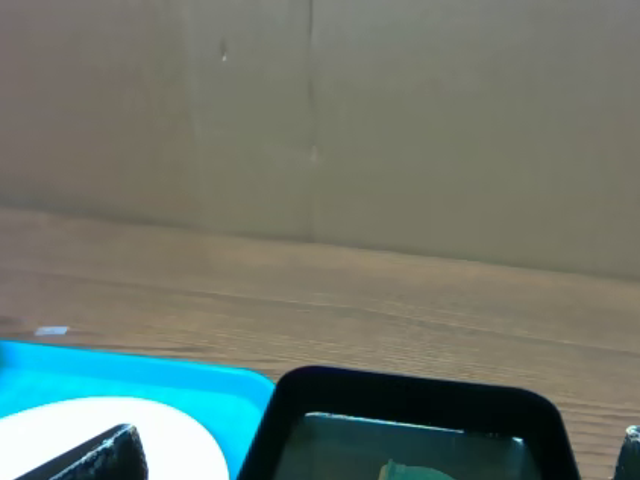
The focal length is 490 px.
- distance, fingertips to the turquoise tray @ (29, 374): 390 millimetres
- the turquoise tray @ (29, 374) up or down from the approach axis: down
